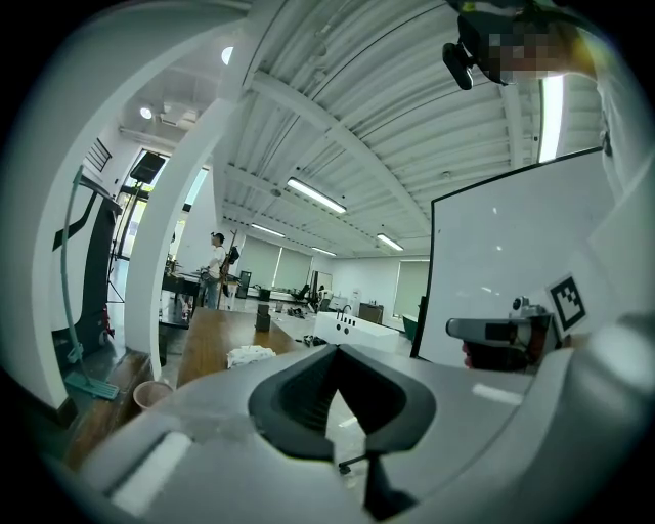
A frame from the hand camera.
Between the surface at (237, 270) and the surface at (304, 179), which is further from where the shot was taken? The surface at (237, 270)
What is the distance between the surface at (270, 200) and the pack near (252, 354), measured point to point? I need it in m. 3.62 m
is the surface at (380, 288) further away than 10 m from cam No
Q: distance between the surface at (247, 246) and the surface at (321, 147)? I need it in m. 4.83 m
